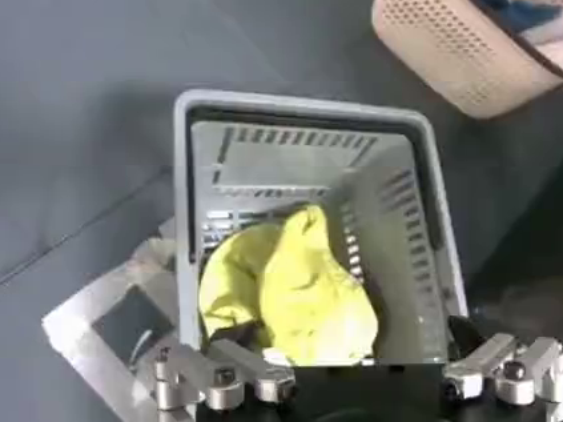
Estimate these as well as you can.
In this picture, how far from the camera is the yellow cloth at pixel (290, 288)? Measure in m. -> 0.525 m
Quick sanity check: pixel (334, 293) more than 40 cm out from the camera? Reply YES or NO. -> YES
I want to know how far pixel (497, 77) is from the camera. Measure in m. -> 0.733 m
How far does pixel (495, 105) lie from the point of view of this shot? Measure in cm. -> 80.2 cm
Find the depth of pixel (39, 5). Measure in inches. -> 27.4 in
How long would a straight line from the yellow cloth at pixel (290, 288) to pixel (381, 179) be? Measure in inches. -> 7.5 in
